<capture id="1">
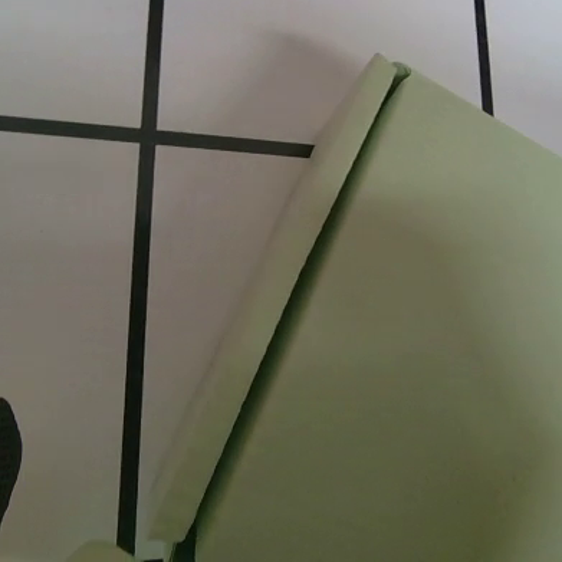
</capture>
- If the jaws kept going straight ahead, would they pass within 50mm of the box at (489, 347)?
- Yes
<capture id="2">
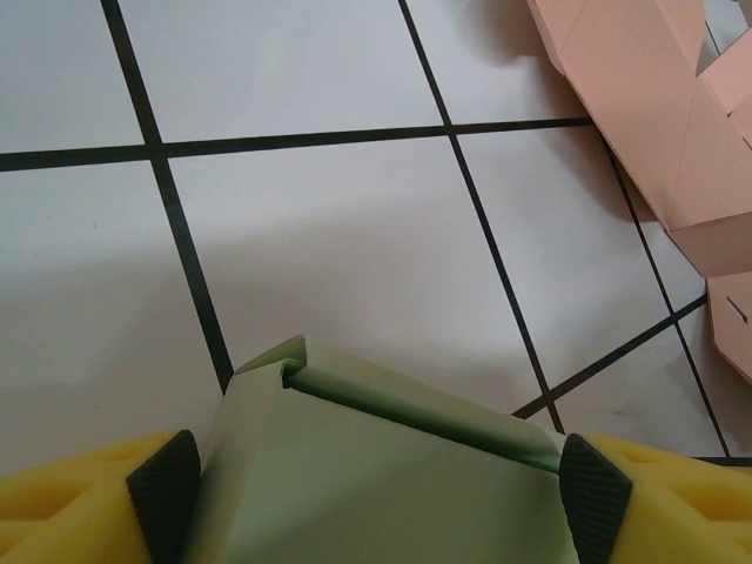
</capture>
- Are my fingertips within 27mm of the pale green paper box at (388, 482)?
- Yes
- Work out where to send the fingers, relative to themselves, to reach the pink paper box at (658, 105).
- I'd say 153mm to the right, 48mm up and 201mm forward.
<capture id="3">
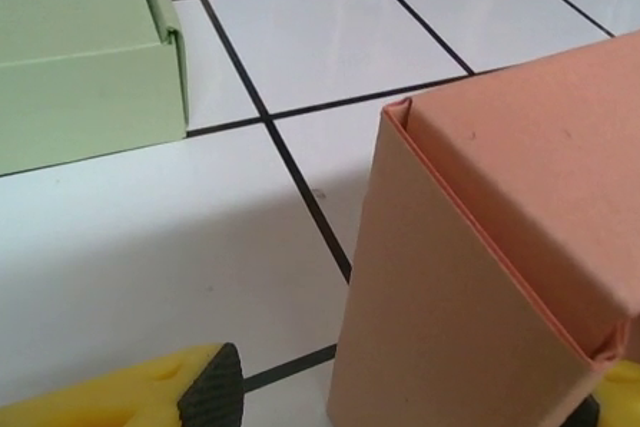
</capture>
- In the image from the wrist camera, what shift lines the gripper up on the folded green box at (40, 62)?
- Approximately 104mm to the left and 25mm up.
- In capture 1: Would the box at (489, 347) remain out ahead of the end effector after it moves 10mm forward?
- Yes
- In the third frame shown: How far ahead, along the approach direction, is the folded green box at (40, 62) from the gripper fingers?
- I'd say 95mm.
